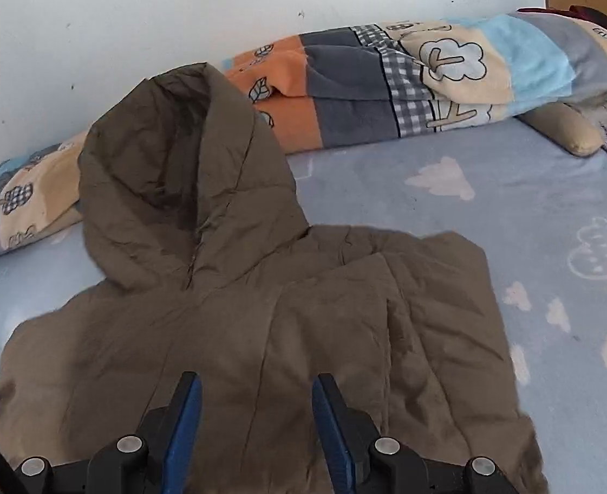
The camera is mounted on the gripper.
Where along the depth axis is the hooded puffer jacket at pixel <261, 344>, counting from the camera?

about 19.7 cm

Looking at this photo, is the surface at <8, 175> or the surface at <127, 217> farther from where the picture was taken?

the surface at <8, 175>

Would you say the surface at <249, 88> sits under 70 cm away from the camera? Return a boolean.

true

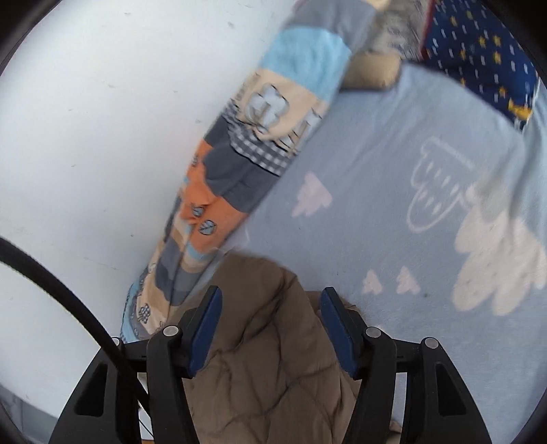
Where along the depth axis is the surface at <360, 112>, counting from the camera?

about 29.4 cm

Looking at this photo, is the surface at <176, 276> or the surface at <98, 211> farther from where the picture was taken?

the surface at <98, 211>

Would you say the surface at <173, 301> sits under 30 cm away from the camera? Return a boolean.

false

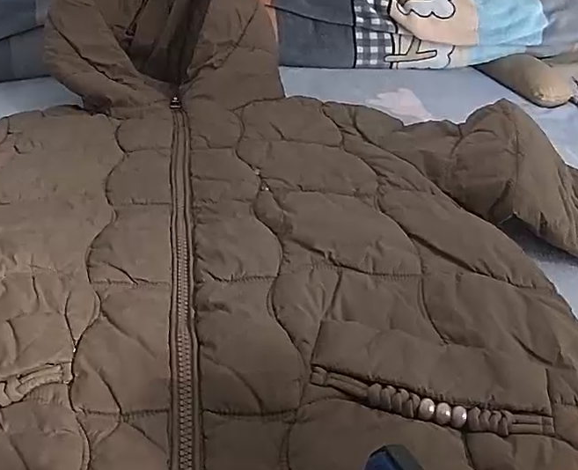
Where along the depth axis is the brown quilted hooded jacket at pixel <177, 356>, counting from the camera?

about 26.5 cm

Looking at this photo, is the surface at <571, 321> or the surface at <15, 361> farther from where the picture was taken?

the surface at <571, 321>

Would you say the surface at <72, 353> sits under 51 cm away from the camera? Return a boolean.

true

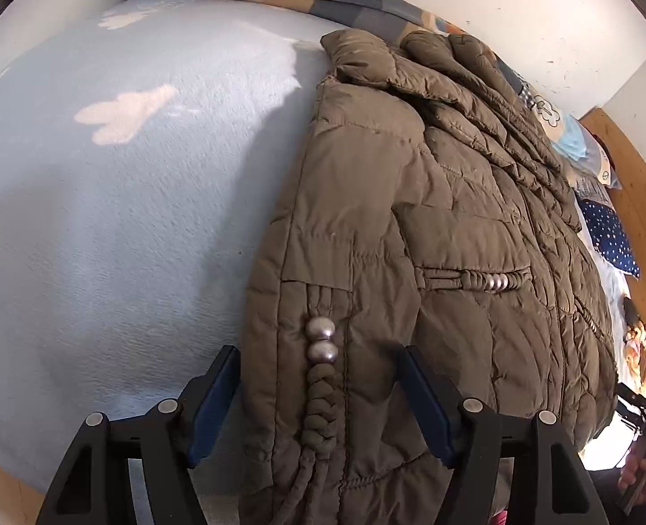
Where along the depth axis is the light blue bed sheet at pixel <121, 247>, counting from the camera?

about 12.4 cm

Looking at this photo, is the brown quilted jacket at pixel <413, 247> or the surface at <259, 483> farther from where the picture was taken?

the brown quilted jacket at pixel <413, 247>

Would you say the surface at <134, 355> sits under 5 cm away from the camera? Return a boolean.

false

